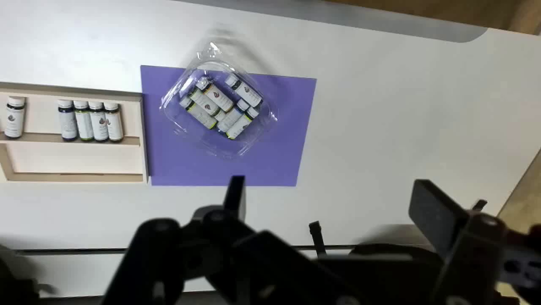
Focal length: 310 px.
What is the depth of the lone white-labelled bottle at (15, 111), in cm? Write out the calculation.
Real size ≈ 7.7 cm
Edges: (14, 138), (16, 96)
Size in pixels = √((16 - 14)² + (138 - 96)²) = 42 px
Depth = focal length · real size / size in pixels = 310 · 7.7 / 42 = 56.8 cm
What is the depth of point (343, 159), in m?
0.733
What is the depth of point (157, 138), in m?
0.625
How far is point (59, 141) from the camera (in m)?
0.575
